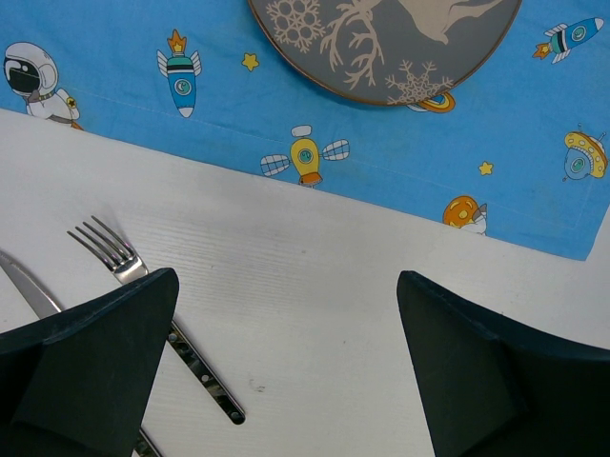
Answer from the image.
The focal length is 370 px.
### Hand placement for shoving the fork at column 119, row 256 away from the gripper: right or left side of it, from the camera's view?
right

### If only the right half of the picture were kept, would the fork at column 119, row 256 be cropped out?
yes

